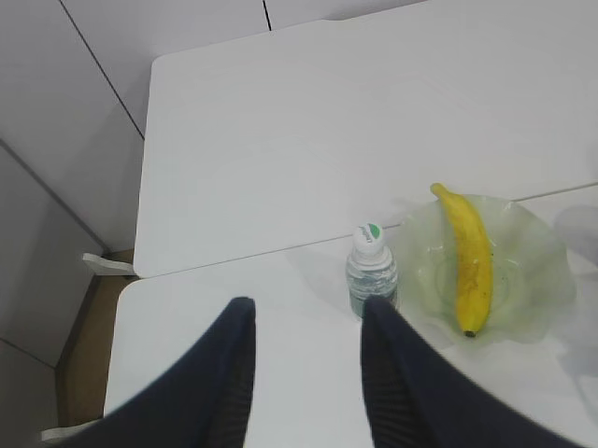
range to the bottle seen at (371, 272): 506 millimetres
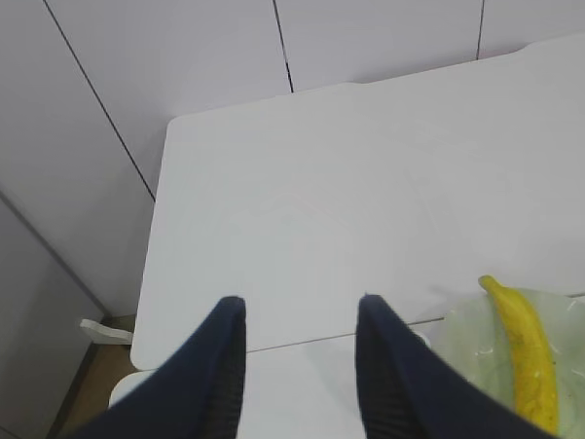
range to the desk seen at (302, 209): 805 millimetres
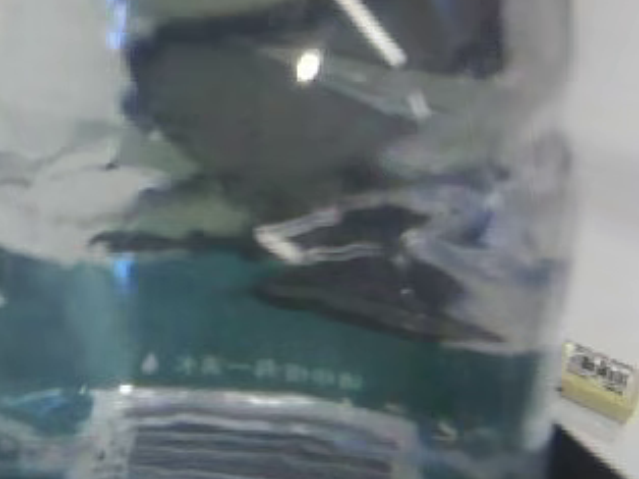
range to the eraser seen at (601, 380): 429 millimetres
